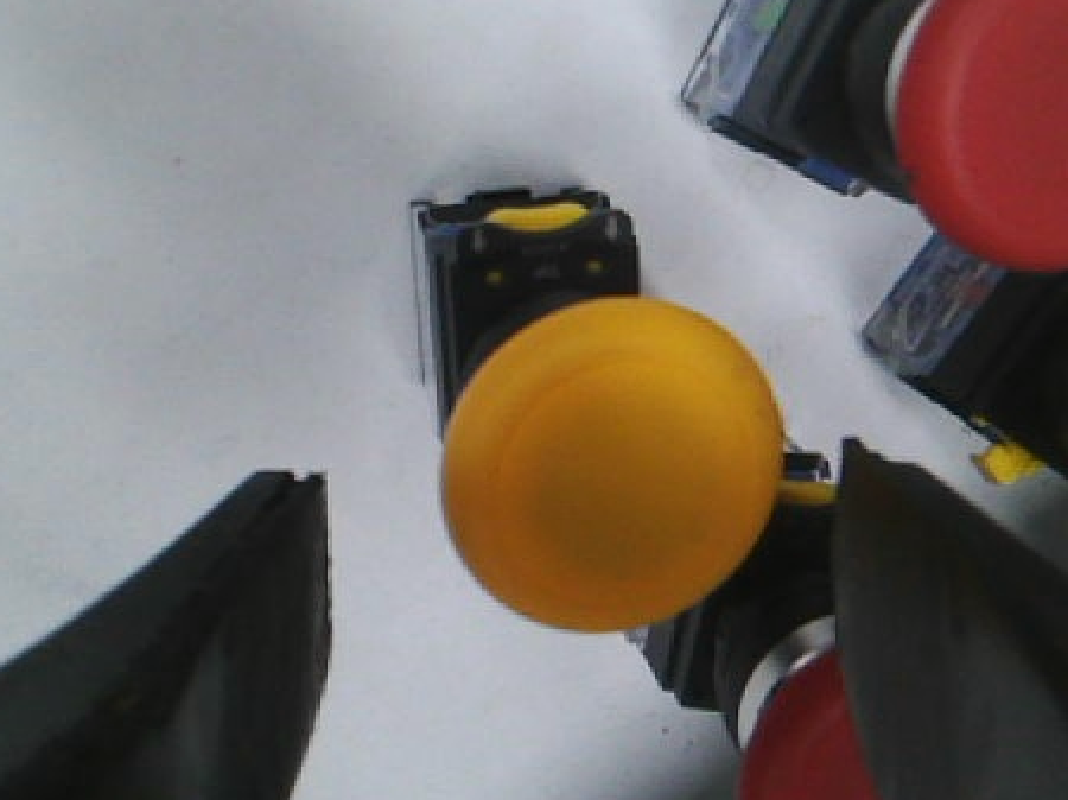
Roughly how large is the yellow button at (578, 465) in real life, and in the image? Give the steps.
Real size ≈ 3.8 cm
Opposite edges: (445, 465), (782, 465)
Size in the image = 782 − 445 = 337 px
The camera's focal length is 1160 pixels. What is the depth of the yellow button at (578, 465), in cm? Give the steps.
Distance = focal length × real size ÷ size in the image = 1160 × 3.8 ÷ 337 = 13.1 cm
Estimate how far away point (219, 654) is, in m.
0.09
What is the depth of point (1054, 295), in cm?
18.5
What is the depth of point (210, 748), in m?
0.09
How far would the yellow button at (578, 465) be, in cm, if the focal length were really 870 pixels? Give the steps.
Distance = focal length × real size ÷ size in the image = 870 × 3.8 ÷ 337 = 9.8 cm
